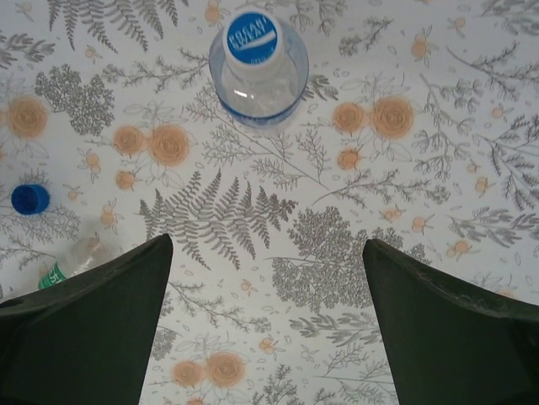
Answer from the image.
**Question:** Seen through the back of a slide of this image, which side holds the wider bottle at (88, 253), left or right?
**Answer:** right

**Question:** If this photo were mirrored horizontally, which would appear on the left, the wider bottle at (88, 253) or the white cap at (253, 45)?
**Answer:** the white cap

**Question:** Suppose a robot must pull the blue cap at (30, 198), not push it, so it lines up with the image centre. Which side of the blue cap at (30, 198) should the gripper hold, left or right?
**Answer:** right

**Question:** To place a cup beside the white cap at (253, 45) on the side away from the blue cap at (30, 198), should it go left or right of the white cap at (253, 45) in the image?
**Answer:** right

